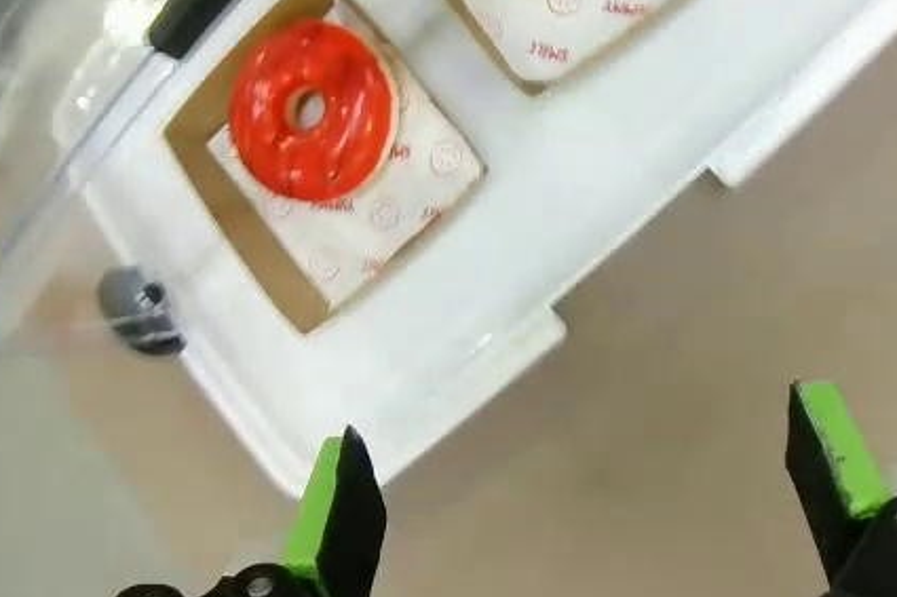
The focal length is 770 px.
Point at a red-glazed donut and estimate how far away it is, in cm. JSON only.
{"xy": [304, 161], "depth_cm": 36.7}
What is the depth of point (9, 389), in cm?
154.8
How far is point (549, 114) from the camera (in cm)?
36.9
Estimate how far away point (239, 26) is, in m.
0.395
